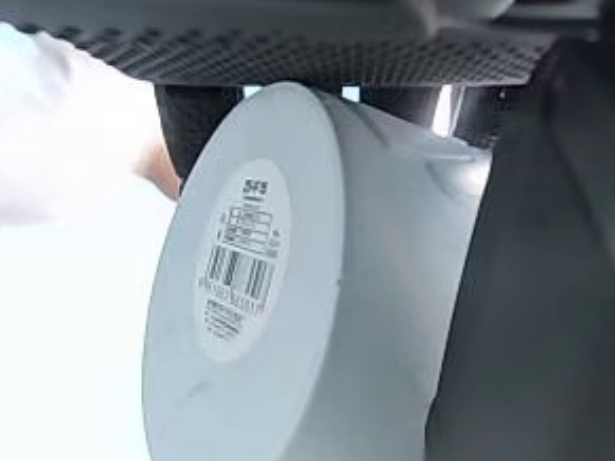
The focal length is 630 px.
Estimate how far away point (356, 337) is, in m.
0.074
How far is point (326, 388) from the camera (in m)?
0.074
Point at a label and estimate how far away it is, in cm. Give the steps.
Pixel: (244, 254)
Edges: (225, 359), (258, 159)
Size in the image = √((258 - 225)² + (359 - 159)²) = 203 px
Actual size ≈ 2.9 cm
Depth = focal length · actual size / size in the image = 630 · 2.9 / 203 = 9.0 cm
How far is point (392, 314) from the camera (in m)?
0.076
